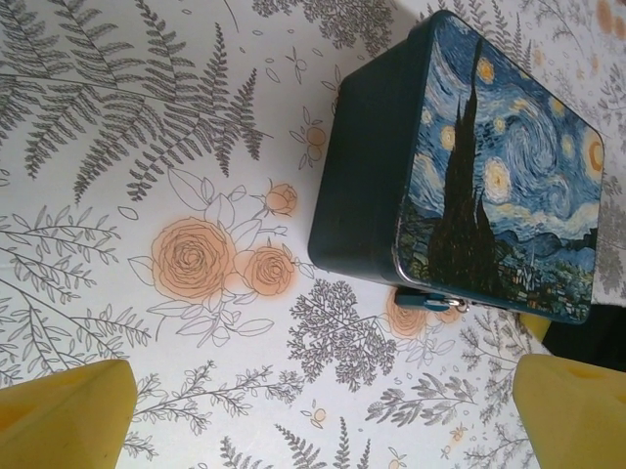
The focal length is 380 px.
Question: The padlock located at (430, 303) — depth?
Answer: approx. 22.8 cm

Question: The tin located at (362, 176) — depth?
Answer: approx. 18.7 cm

Question: The spot at pixel (349, 341) — depth?
Answer: approx. 23.3 cm

Question: The spot at pixel (360, 368) — depth?
Answer: approx. 23.6 cm

Question: The spot at pixel (469, 36) — depth?
Answer: approx. 18.2 cm

Question: The spot at pixel (179, 21) — depth?
Answer: approx. 18.5 cm

Question: Give the 3D distance separating the tin located at (362, 176) and the padlock located at (430, 303).
Answer: approx. 9.3 cm

